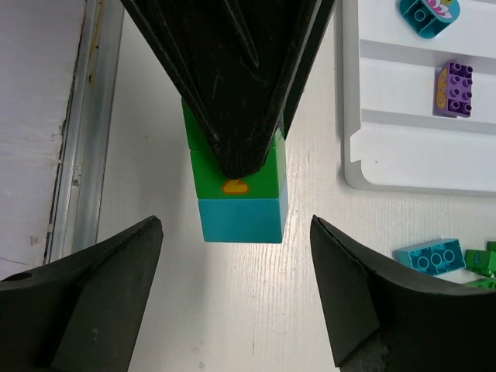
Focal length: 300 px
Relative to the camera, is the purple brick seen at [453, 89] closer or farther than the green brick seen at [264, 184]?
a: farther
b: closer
a: farther
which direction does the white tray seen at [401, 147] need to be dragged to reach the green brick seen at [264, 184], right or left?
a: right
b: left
b: left
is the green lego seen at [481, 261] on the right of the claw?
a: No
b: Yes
b: Yes
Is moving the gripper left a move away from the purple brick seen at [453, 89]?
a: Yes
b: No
a: Yes
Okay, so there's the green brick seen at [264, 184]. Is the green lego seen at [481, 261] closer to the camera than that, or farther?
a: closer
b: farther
b: farther
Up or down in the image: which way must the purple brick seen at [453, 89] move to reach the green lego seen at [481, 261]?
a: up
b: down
b: down
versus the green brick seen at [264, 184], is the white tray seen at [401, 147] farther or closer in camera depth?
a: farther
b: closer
a: farther
